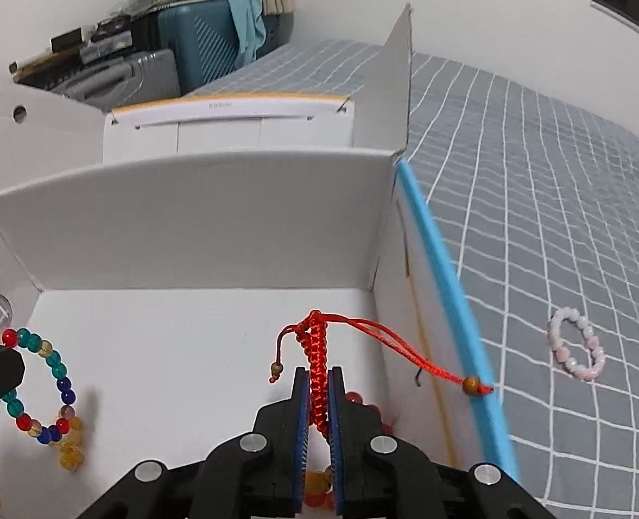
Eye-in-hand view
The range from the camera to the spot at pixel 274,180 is 196 mm.
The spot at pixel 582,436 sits 163 mm from the camera.
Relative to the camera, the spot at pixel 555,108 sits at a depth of 711 mm.
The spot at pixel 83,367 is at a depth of 202 mm.
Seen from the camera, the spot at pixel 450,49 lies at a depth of 847 mm.
